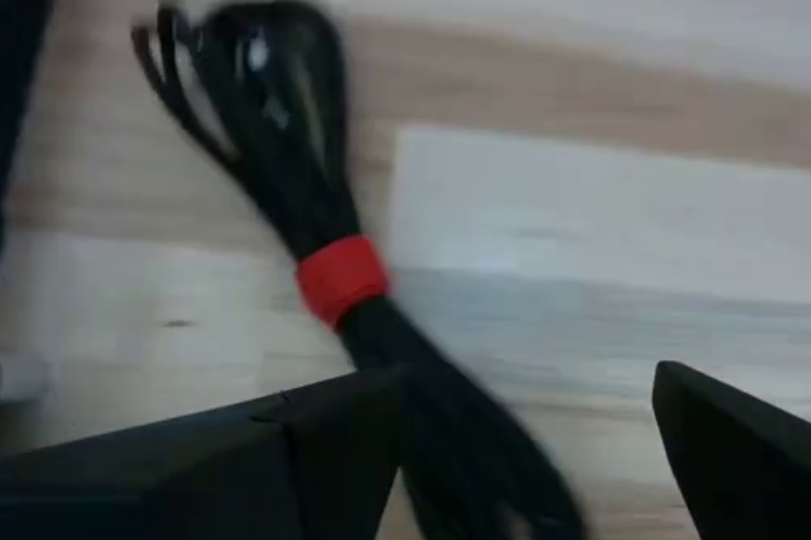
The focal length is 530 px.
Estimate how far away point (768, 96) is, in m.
0.17
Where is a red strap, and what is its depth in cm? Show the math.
Position in the image: (343, 277)
Endpoints: (304, 302), (379, 257)
Size in the image = sqrt((379 - 304)^2 + (302 - 257)^2) = 87 px
Real size ≈ 2.2 cm
Depth = focal length * real size / size in the image = 530 * 2.2 / 87 = 13.4 cm
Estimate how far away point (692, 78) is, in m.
0.17
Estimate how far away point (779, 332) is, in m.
0.16
